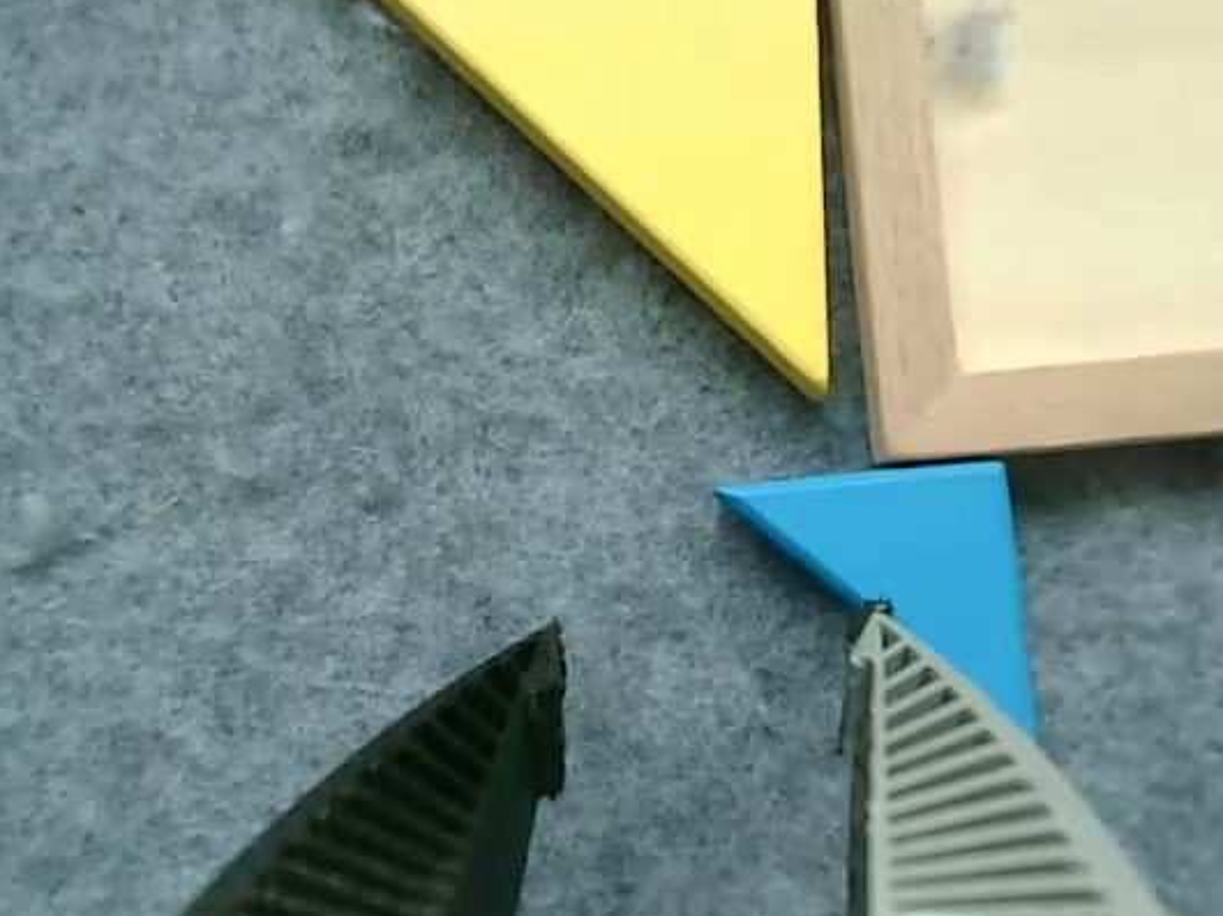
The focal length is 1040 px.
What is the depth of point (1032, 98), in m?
0.13
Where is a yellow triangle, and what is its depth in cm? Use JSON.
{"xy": [654, 68], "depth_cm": 12.6}
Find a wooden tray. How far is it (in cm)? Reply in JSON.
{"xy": [1099, 148], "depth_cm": 12.9}
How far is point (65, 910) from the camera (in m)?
0.14
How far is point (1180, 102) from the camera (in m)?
0.13
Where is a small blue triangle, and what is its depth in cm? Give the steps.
Location: (921, 538)
Endpoints: (885, 599), (984, 462)
Size in pixels = sqrt((984 - 885)^2 + (599 - 462)^2) = 169 px
Real size: about 1.9 cm
Distance from the camera = focal length * real size / size in pixels = 1040 * 1.9 / 169 = 11.7 cm
